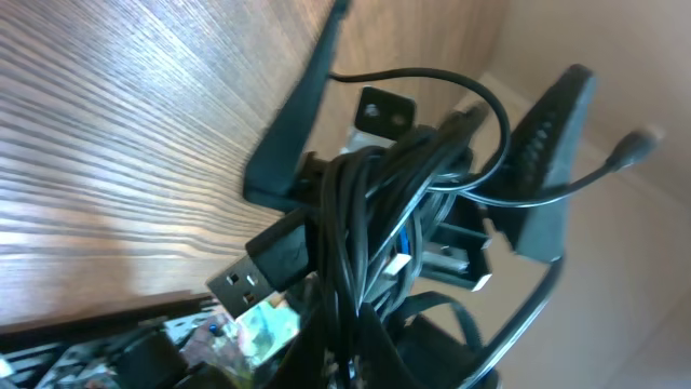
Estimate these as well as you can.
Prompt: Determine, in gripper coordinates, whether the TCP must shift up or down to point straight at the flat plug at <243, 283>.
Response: down

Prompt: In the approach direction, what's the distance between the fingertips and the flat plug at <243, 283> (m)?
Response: 0.038

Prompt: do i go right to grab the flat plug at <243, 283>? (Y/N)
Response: N

